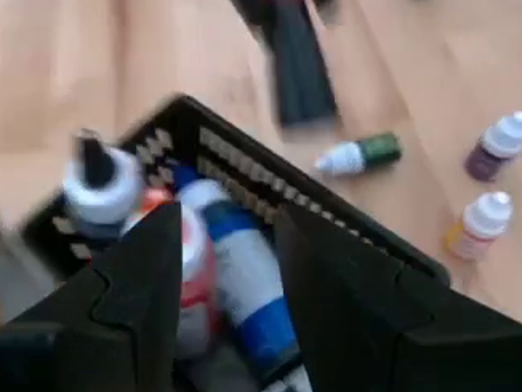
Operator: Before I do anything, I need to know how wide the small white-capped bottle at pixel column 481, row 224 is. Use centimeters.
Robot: Measured across, the small white-capped bottle at pixel column 481, row 224 comes to 1.9 cm.
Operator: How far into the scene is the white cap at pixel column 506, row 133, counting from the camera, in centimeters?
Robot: The white cap at pixel column 506, row 133 sits 25.8 cm from the camera.
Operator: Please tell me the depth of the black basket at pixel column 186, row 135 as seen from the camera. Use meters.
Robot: Relative to the camera, the black basket at pixel column 186, row 135 sits at a depth of 0.285 m.
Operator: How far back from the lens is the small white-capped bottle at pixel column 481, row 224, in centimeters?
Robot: The distance from the camera to the small white-capped bottle at pixel column 481, row 224 is 24.1 cm.
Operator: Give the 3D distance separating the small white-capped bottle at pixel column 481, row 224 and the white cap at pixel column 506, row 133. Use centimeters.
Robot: The distance separating the small white-capped bottle at pixel column 481, row 224 and the white cap at pixel column 506, row 133 is roughly 5.2 cm.
